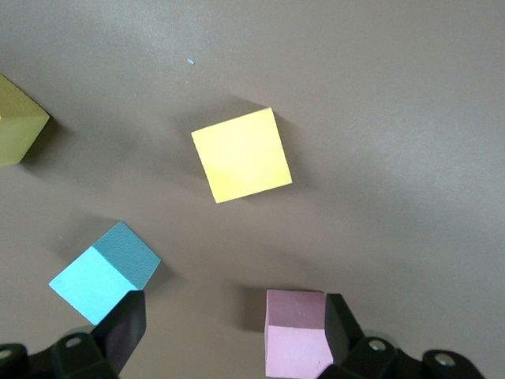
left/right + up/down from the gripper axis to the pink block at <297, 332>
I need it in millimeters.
Right by 49 millimeters, then down by 75 millimeters.
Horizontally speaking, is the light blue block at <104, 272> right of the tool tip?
No.
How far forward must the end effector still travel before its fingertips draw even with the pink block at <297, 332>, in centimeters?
10.9 centimeters.
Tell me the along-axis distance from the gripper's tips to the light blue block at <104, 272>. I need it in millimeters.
103 millimeters.
